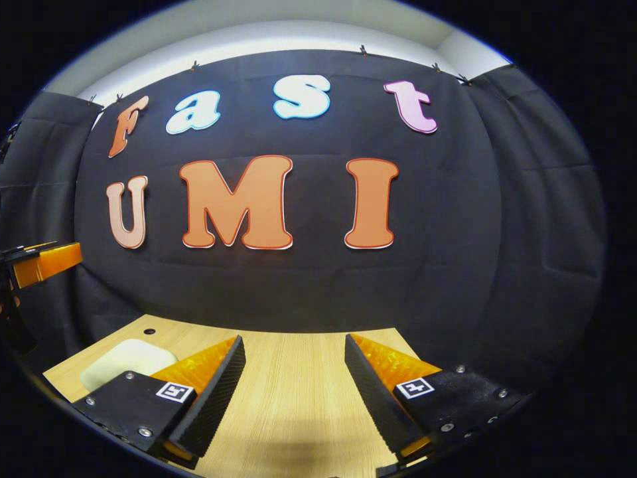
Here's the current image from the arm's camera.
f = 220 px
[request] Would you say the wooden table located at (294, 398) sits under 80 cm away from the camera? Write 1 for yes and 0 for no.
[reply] 1
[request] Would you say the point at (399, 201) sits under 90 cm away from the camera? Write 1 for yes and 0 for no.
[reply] 1
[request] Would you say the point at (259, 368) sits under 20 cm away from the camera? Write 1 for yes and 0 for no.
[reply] 0
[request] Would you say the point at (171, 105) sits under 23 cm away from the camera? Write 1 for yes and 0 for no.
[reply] 0
